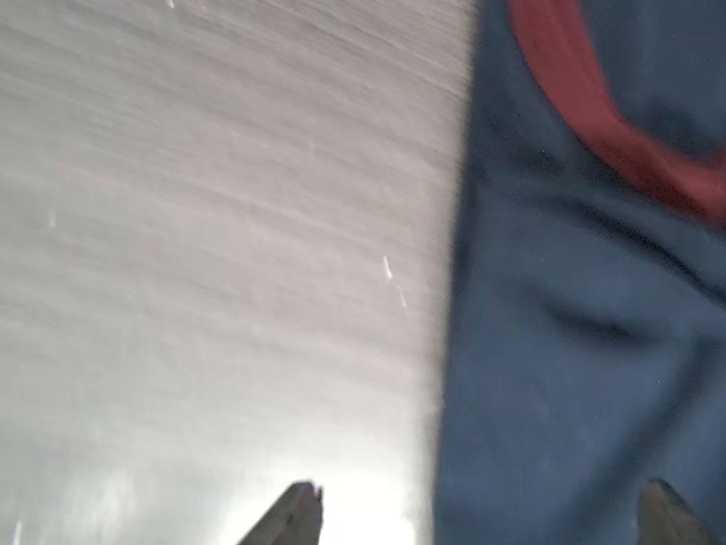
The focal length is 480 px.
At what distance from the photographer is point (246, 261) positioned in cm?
19.8

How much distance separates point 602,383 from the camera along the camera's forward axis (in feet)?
0.598

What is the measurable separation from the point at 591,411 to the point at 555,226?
7.2cm

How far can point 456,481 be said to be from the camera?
0.193m

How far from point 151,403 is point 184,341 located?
0.024m

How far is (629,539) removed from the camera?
0.187 metres

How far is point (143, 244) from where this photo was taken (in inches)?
7.75

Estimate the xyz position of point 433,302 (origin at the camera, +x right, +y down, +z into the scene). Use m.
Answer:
(0.031, 0.011, 0.200)

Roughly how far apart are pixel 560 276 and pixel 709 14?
0.454ft

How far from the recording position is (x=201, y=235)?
0.646 ft

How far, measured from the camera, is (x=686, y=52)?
0.188m

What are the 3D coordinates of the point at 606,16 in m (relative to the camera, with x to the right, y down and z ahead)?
(0.106, -0.105, 0.187)

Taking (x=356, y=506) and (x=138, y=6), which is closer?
(x=138, y=6)

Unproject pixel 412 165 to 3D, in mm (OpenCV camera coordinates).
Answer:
(22, -41, 195)

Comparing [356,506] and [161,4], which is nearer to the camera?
[161,4]

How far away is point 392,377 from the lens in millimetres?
204

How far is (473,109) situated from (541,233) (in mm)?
56

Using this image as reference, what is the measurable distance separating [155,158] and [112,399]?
0.274 ft

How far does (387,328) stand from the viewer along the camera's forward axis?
0.660 feet

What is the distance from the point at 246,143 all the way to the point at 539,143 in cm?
11.6
